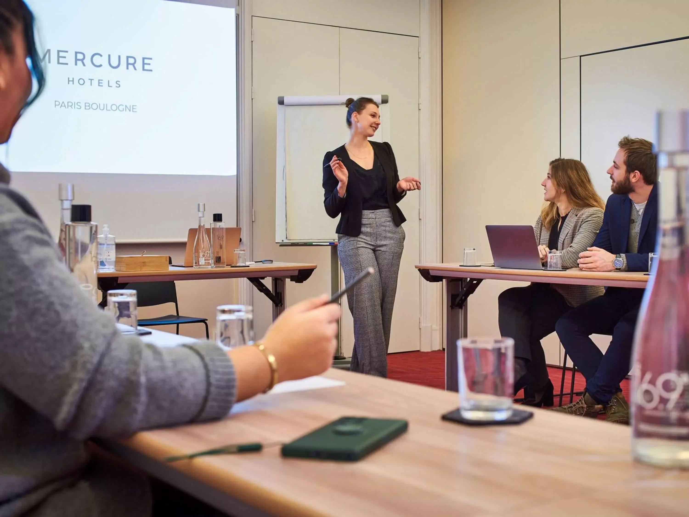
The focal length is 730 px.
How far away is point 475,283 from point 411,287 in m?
2.31

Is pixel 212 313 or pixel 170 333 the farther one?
pixel 212 313

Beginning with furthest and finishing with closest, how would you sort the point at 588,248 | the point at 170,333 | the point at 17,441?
the point at 588,248
the point at 170,333
the point at 17,441

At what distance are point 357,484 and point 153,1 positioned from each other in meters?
4.61

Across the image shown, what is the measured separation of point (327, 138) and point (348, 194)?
1.24 metres

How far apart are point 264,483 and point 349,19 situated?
5.25 metres

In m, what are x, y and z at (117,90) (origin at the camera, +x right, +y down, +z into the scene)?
(-1.42, -1.05, 4.55)

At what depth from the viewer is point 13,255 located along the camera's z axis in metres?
0.69

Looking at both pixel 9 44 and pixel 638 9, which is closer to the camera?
pixel 9 44

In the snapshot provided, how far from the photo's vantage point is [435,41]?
5.84 m

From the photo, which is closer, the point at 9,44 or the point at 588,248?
the point at 9,44

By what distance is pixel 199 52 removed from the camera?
481cm

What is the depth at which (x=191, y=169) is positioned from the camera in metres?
4.84

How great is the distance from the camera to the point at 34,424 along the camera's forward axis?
762 millimetres

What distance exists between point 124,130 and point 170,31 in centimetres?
72

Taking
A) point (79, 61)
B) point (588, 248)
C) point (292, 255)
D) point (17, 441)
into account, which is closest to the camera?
point (17, 441)

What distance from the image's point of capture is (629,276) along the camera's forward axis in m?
2.66

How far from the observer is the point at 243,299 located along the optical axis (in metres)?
5.18

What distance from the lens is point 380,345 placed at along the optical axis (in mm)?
3988

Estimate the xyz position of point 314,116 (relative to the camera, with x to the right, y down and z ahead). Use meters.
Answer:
(-0.21, -0.99, 5.09)

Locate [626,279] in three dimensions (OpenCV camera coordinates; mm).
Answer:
(1025, 77, 2643)

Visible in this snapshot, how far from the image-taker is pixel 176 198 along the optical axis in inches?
191

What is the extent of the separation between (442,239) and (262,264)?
7.44 ft
